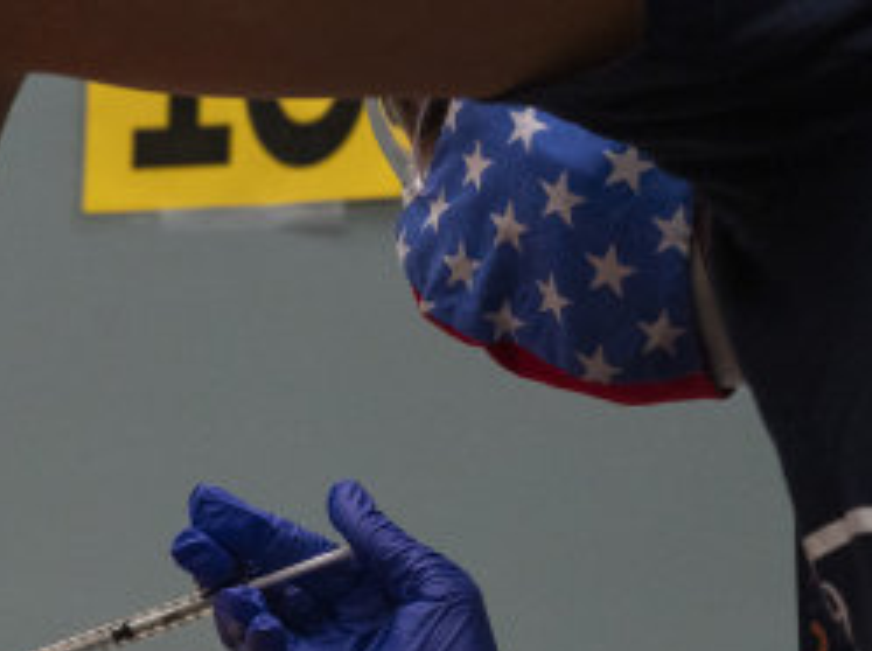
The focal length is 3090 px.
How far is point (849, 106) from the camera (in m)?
0.925
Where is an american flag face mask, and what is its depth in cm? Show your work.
Position in the image: (555, 250)
Edges: (376, 110), (730, 390)
Apparent span = √((730 − 376)² + (390 − 110)²) = 451 px
Physical span ≈ 16.3 cm
Distance = focal length × physical span / apparent span = 3090 × 16.3 / 451 = 111.7 cm
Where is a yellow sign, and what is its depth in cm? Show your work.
Position in the image: (225, 152)
Edges: (85, 148), (386, 159)
Apparent span = √((386 − 85)² + (159 − 148)²) = 301 px
Physical span ≈ 17.5 cm
Distance = focal length × physical span / apparent span = 3090 × 17.5 / 301 = 179.7 cm
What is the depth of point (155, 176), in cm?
182.2
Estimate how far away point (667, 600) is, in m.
1.721
